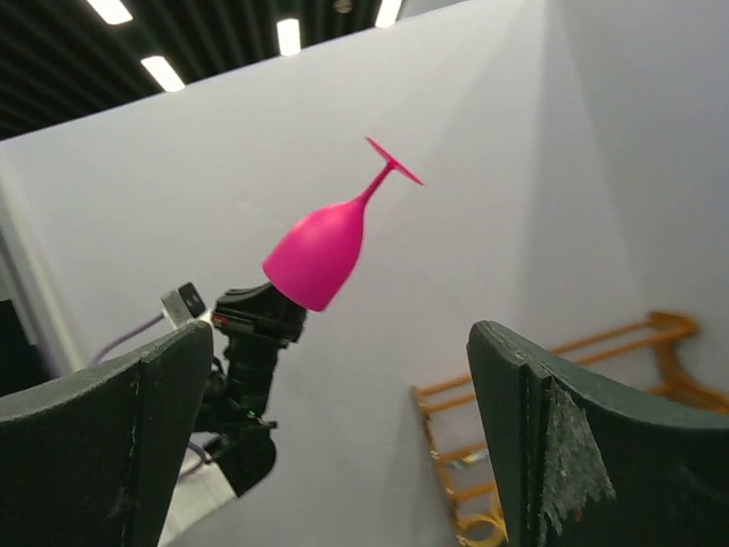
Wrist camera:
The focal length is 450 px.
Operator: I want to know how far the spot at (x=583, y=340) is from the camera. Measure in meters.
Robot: 0.851
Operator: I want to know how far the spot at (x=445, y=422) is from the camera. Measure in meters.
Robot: 0.835
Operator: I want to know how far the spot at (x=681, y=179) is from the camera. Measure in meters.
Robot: 0.698
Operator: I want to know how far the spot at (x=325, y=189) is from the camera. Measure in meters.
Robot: 0.804
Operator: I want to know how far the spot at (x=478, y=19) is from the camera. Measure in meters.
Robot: 0.809
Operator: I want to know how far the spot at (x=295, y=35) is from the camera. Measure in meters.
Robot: 3.104
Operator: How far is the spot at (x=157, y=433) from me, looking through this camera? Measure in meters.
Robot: 0.106
